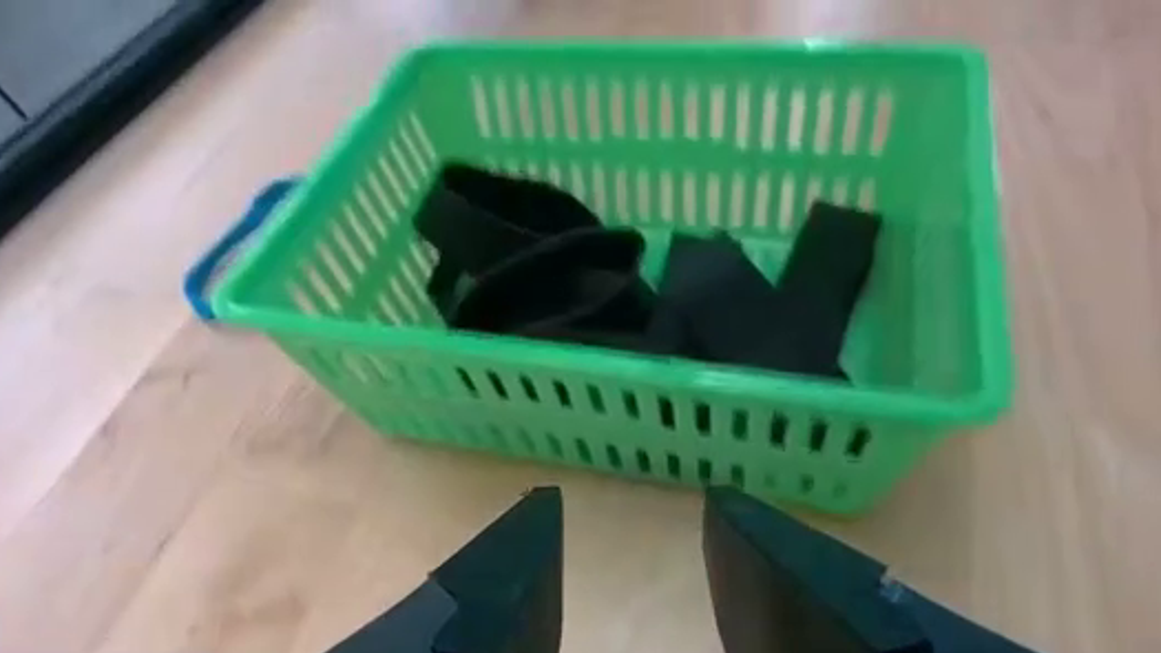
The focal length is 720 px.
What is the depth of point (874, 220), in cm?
18.8
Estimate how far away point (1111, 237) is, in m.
0.198
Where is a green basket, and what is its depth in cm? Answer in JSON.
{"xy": [693, 133], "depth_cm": 19.6}
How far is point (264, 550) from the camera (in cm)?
17.4
